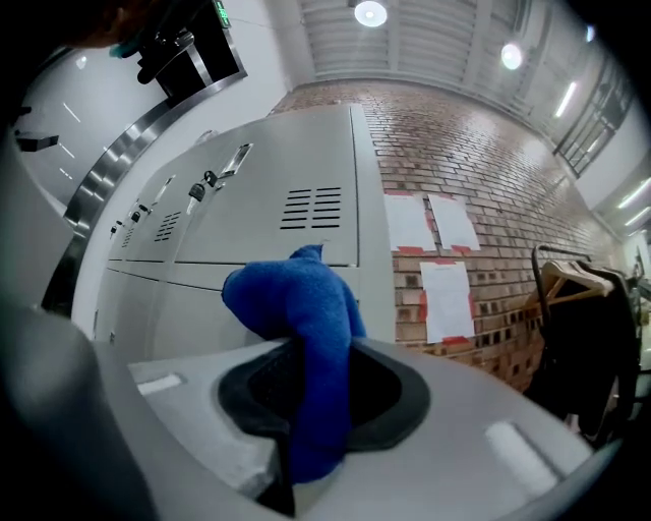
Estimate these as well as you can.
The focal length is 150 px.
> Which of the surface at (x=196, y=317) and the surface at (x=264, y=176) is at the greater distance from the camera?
surface at (x=264, y=176)
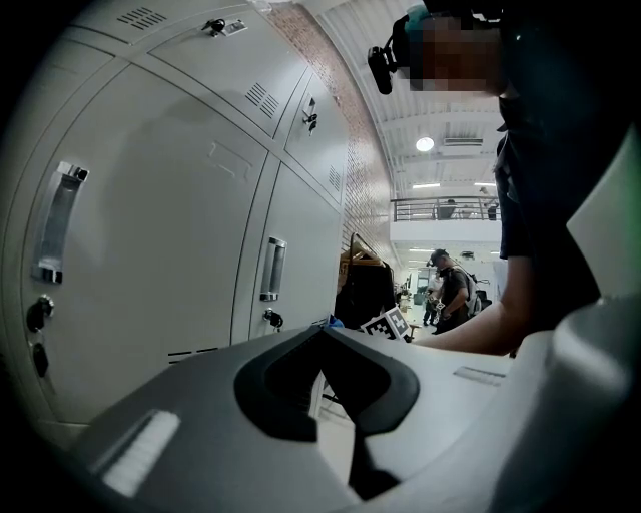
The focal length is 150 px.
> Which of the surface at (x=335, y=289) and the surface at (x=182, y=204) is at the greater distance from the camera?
surface at (x=335, y=289)
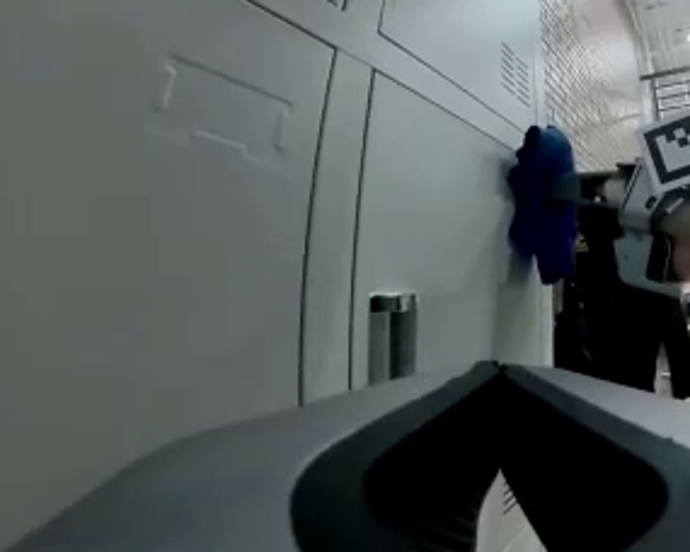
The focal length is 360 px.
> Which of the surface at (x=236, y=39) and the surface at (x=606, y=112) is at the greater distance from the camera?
surface at (x=606, y=112)
